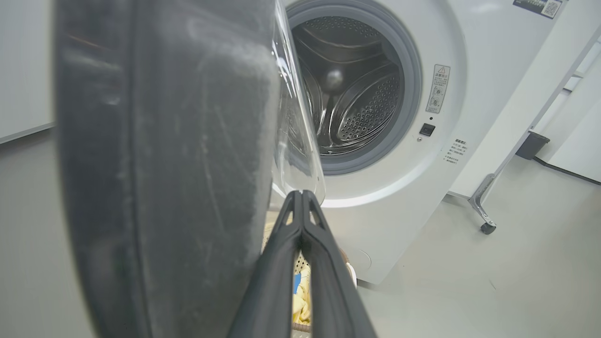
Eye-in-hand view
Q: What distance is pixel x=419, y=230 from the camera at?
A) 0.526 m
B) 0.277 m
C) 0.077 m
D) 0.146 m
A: A
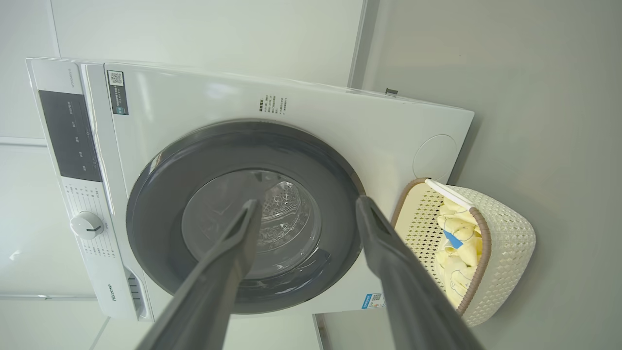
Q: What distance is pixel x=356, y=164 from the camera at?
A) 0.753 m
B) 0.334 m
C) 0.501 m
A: C
